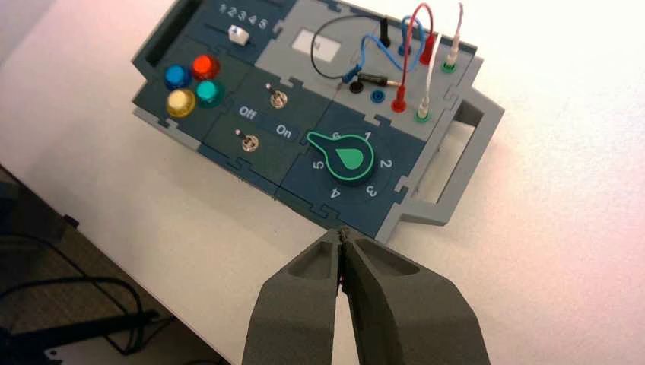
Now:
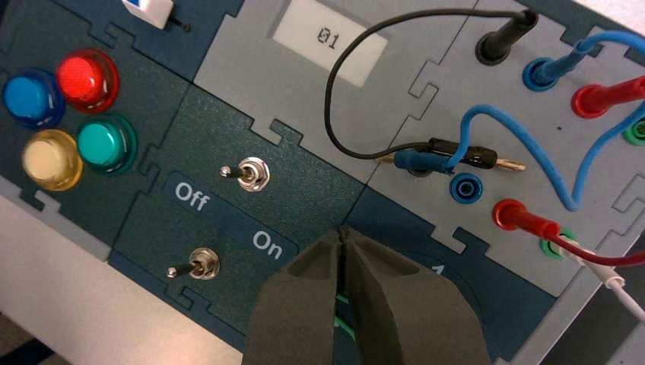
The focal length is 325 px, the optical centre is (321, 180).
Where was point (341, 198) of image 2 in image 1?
[320, 106]
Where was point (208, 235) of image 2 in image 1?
[253, 129]
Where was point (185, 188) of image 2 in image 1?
[244, 109]
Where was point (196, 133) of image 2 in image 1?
[253, 85]
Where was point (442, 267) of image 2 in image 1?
[369, 132]
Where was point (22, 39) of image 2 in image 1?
[176, 54]
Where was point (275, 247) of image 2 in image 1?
[287, 132]
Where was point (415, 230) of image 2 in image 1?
[356, 117]
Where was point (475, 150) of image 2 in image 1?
[378, 77]
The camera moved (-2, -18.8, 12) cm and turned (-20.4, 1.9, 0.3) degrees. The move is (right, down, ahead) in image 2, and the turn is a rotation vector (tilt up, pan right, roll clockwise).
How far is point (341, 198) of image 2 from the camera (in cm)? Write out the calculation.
Match in image 1: (320, 106)
Lens distortion: small
Without the rotation = (320, 106) rotated by (20.4, -1.9, -0.3) degrees = (307, -33)
Parallax in y = -33 − 198 = -231 px
Pixels from centre = -33 − 180 = -213 px
Depth = (focal length × move down − pixels from centre × move ahead) / parallax = (325 × (-18.8) − (-213) × 12) / (-231) = (-6110 − (-2556)) / (-231) = -3554 / (-231) = 15.4 cm
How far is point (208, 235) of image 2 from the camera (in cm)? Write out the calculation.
Match in image 1: (253, 129)
Lens distortion: small
Without the rotation = (253, 129) rotated by (20.4, -1.9, -0.3) degrees = (231, -3)
Parallax in y = -3 − 235 = -238 px
Pixels from centre = -3 − 180 = -183 px
Depth = (focal length × move down − pixels from centre × move ahead) / parallax = (325 × (-18.8) − (-183) × 12) / (-238) = (-6110 − (-2196)) / (-238) = -3914 / (-238) = 16.4 cm
